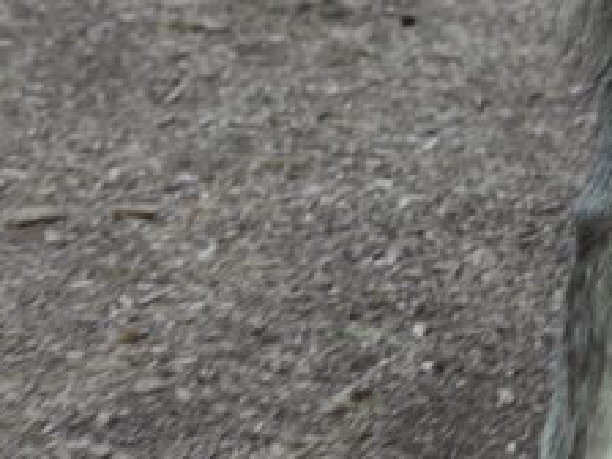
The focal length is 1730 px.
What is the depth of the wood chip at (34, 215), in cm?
508.2
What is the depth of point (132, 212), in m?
5.086
